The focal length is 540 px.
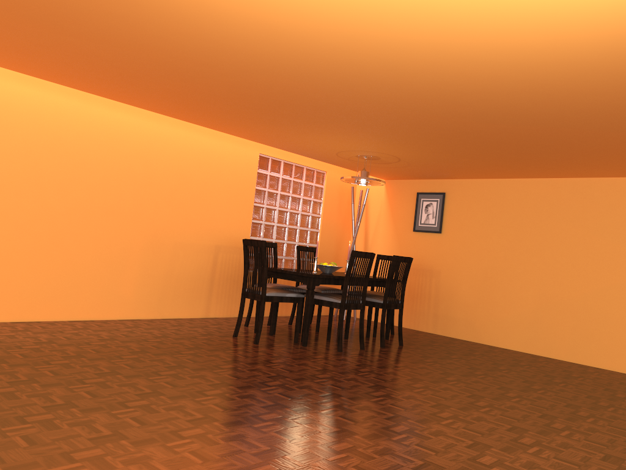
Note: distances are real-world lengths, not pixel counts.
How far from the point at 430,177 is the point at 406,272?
5.13 ft

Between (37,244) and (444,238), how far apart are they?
4.01 meters

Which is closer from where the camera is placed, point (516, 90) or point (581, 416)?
point (516, 90)

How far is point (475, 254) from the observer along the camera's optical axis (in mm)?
5724

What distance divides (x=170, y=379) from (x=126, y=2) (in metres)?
1.85

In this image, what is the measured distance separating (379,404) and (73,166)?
118 inches

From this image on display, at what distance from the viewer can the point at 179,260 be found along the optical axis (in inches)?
198

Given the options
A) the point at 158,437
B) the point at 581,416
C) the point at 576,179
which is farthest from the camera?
the point at 576,179

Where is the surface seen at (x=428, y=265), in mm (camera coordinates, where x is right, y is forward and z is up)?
(1295, 6092, -347)

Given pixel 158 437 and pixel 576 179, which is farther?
pixel 576 179

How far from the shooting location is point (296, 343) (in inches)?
173

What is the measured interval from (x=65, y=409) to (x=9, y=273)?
2.15 meters

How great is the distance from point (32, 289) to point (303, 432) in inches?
110

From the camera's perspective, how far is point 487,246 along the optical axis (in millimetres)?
5643

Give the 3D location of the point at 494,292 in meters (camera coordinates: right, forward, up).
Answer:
(1.86, 5.55, -0.59)

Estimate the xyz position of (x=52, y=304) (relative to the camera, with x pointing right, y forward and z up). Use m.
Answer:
(-2.02, 4.21, -0.54)

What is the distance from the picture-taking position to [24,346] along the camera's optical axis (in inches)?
129

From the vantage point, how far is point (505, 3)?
76.3 inches

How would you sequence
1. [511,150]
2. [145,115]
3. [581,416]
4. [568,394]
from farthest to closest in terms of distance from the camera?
[145,115], [511,150], [568,394], [581,416]

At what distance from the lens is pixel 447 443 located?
7.65ft

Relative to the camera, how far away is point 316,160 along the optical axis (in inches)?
249

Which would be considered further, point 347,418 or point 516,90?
point 516,90

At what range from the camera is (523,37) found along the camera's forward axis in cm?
220
